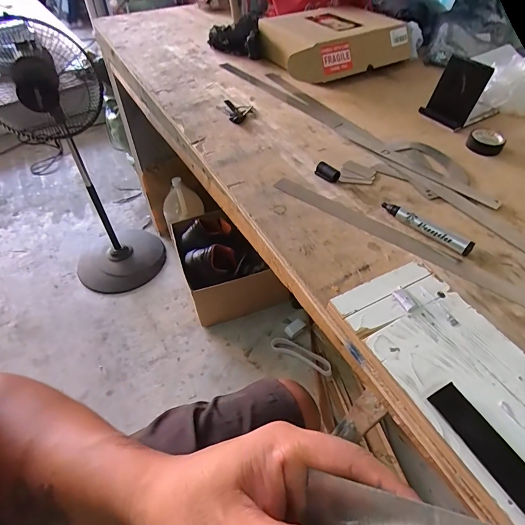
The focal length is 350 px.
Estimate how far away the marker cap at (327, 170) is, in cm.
51.4
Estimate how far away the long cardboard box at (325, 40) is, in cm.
74.3
